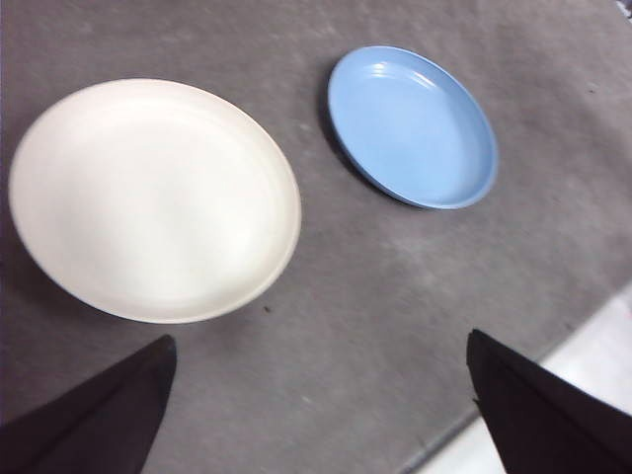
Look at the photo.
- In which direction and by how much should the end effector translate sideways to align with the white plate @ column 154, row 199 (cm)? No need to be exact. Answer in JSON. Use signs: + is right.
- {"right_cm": -13}
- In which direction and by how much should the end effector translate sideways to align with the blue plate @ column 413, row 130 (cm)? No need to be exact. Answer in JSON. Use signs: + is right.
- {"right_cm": 10}
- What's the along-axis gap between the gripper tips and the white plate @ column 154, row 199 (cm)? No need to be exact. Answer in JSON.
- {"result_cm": 23}
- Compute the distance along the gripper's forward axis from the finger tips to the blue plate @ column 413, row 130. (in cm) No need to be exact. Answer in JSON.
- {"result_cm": 40}
